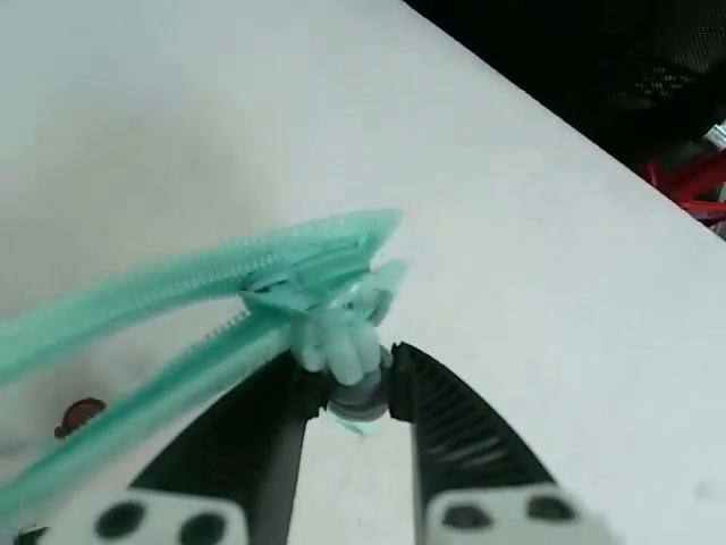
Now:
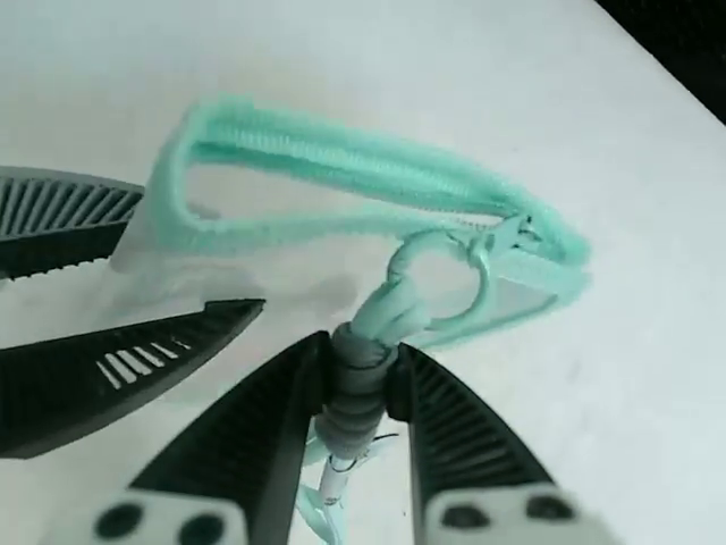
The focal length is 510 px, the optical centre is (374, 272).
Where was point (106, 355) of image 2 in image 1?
moved
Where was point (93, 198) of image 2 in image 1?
moved
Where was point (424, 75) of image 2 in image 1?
[262, 162]
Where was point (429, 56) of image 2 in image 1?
[264, 140]
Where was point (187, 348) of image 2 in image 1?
moved
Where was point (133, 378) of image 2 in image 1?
moved
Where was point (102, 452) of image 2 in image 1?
out of view
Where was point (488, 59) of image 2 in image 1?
[330, 134]
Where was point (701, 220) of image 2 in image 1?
[582, 263]
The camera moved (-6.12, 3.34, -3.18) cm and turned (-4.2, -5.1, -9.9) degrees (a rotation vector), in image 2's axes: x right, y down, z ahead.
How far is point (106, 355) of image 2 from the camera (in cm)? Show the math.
In image 1: it moved, so can't triangulate
Estimated depth: about 12.4 cm
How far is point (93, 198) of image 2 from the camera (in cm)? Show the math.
In image 1: it moved, so can't triangulate
Estimated depth: about 12.9 cm
